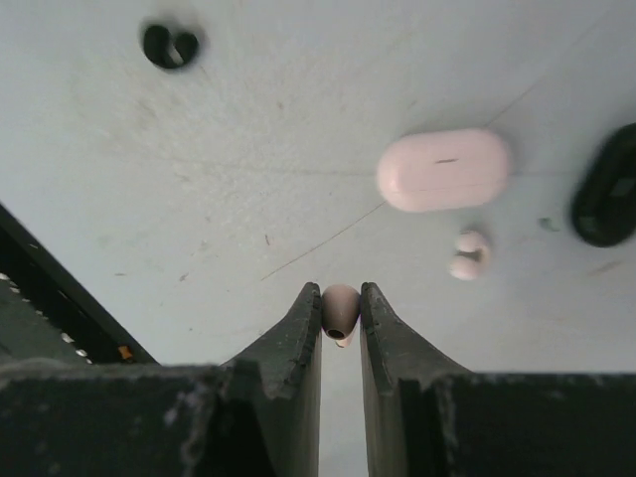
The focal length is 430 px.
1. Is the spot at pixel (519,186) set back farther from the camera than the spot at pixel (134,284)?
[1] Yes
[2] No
2
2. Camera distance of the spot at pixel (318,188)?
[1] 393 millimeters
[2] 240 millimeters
2
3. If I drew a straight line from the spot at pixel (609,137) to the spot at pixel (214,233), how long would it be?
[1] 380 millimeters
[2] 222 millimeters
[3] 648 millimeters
2
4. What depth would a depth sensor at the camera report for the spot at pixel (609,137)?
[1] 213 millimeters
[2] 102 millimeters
1
